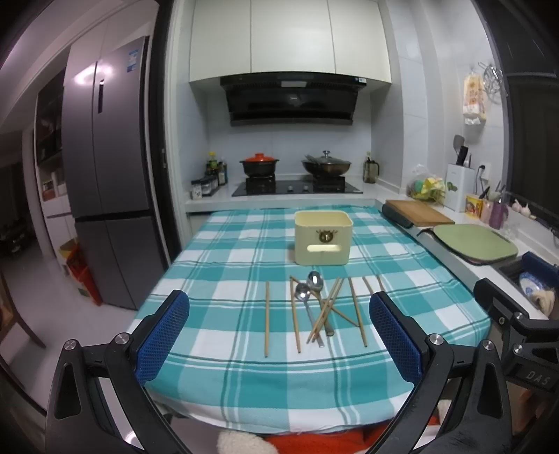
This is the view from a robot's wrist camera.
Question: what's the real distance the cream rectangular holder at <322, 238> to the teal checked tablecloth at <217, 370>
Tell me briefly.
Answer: 41.1 cm

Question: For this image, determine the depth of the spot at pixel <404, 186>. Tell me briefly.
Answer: 113.2 cm.

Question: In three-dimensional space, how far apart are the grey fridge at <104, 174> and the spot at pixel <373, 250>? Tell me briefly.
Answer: ~143.6 cm

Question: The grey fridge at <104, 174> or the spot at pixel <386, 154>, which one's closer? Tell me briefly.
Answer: It looks like the grey fridge at <104, 174> is nearer.

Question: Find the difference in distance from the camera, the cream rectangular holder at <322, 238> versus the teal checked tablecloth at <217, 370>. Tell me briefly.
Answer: By about 27.2 cm.

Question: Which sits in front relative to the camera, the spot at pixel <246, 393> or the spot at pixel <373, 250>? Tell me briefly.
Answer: Going with the spot at pixel <246, 393>.

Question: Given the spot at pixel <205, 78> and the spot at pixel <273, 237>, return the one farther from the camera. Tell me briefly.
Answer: The spot at pixel <205, 78> is more distant.

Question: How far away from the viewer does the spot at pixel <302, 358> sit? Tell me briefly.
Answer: It's 32.1 cm away.

